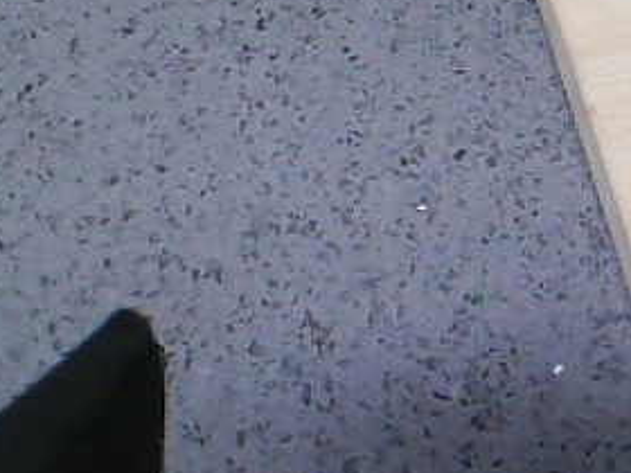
Is the camera more than 20 inches away from the spot at column 163, row 149? Nope.
Range to the spot at column 503, row 275 in inches? Roughly 10 inches.
What's the depth to the spot at column 589, row 413 in inches? Roughly 9 inches.
